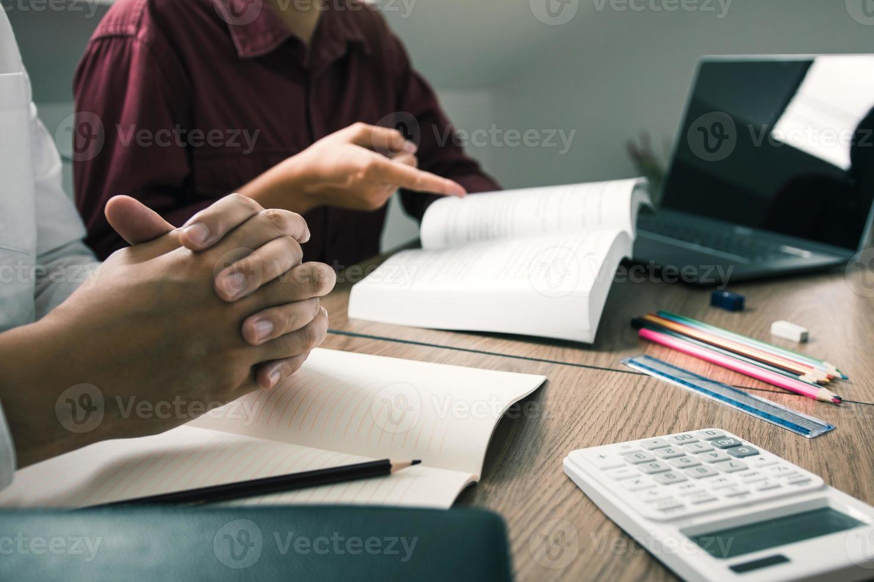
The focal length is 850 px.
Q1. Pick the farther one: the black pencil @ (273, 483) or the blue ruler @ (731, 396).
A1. blue ruler

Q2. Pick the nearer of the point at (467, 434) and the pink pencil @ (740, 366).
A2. point at (467, 434)

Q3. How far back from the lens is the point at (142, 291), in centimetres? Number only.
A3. 43.1

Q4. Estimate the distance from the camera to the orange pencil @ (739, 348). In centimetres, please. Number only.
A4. 56.5

